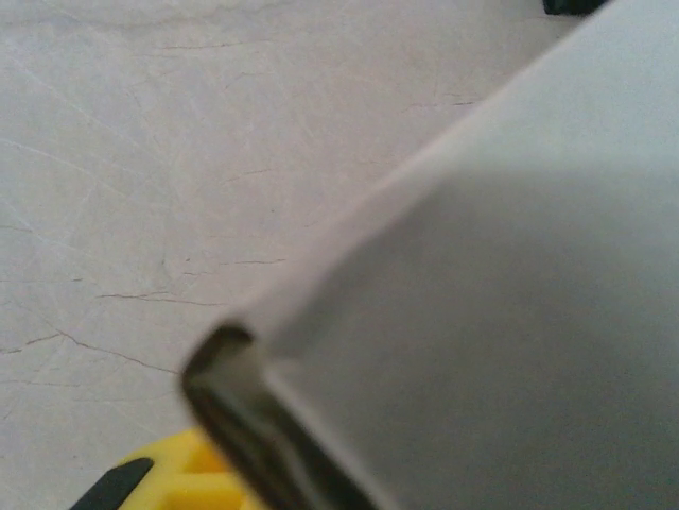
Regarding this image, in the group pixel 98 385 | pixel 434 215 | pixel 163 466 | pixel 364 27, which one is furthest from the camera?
pixel 364 27

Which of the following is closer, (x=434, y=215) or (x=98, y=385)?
(x=98, y=385)

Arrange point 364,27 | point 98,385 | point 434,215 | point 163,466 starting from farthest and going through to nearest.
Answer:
point 364,27, point 434,215, point 98,385, point 163,466

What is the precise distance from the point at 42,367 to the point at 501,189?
0.167 m

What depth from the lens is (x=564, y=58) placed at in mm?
185

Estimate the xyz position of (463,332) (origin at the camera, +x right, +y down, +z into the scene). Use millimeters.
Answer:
(43, 25, 137)

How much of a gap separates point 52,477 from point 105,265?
65 mm

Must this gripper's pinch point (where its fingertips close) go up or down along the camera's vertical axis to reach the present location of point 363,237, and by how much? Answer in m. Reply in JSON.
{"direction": "up", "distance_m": 0.042}

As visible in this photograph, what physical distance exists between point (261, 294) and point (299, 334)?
0.019 m

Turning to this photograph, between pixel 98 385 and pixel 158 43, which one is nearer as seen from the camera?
pixel 98 385

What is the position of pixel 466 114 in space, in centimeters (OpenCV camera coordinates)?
(5.6, -6.0, 17.4)

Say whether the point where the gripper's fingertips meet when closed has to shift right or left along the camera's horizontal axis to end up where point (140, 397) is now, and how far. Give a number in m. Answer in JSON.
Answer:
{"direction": "left", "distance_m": 0.062}

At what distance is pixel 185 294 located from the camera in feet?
0.459

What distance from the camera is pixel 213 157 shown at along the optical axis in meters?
0.153

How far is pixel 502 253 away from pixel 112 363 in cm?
13.5

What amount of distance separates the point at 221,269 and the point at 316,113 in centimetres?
7.2

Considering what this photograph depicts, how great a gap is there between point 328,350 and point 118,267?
7.5 cm

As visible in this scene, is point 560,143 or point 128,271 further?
point 560,143

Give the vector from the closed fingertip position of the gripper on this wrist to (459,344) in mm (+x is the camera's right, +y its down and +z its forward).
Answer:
(41, -6, 43)

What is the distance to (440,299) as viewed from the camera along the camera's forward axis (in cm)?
14.0

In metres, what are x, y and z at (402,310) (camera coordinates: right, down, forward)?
(0.023, 0.018, 0.139)

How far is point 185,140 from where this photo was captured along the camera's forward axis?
15.3 centimetres

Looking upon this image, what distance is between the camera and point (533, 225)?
151 mm

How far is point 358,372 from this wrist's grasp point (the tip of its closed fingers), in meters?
0.041

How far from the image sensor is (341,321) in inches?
5.50

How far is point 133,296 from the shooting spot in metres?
0.137

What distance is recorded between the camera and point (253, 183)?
0.153 m
